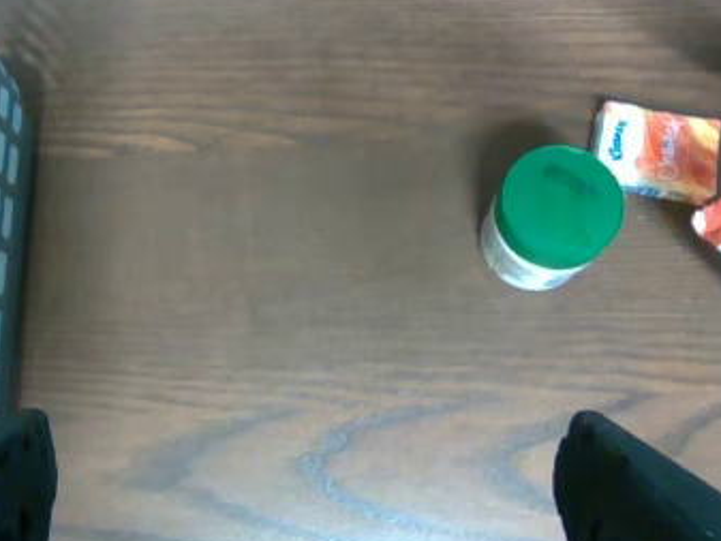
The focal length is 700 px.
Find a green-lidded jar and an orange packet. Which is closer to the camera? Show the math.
Green-lidded jar: pixel (555, 221), depth ≈ 37.1 cm
Orange packet: pixel (653, 146), depth ≈ 44.3 cm
Depths: 37.1 < 44.3
Closer: green-lidded jar
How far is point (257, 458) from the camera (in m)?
0.428
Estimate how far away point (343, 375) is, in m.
0.439
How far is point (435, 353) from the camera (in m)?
0.438
